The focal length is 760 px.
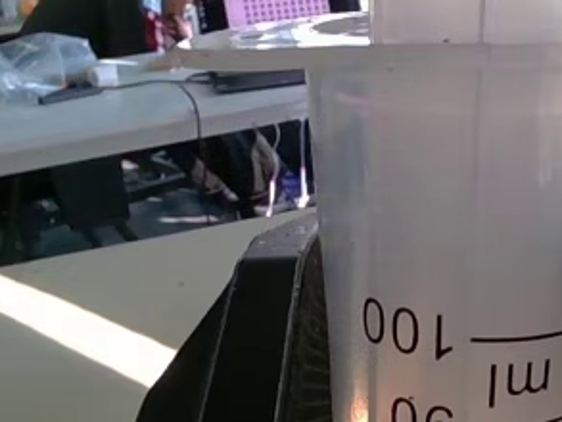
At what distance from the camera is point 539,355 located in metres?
0.076

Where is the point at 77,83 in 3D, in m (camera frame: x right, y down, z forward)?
(-0.343, -0.219, 1.344)

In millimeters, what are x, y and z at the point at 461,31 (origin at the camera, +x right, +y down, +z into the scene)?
(18, -18, 72)

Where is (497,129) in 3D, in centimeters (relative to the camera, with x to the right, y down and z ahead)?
(2.0, -0.8, 6.9)

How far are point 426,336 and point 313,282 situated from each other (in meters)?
0.015

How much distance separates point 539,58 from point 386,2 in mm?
17

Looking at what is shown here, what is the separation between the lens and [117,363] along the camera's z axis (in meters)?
0.422

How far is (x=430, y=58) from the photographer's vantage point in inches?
2.70

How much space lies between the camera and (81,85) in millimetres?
1345

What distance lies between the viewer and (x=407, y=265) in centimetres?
7.6

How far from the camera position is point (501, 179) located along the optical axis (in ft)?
0.231

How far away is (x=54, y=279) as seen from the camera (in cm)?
54.9

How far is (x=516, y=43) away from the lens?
0.071m

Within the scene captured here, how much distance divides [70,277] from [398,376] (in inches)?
19.53

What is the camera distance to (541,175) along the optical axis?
0.070 metres
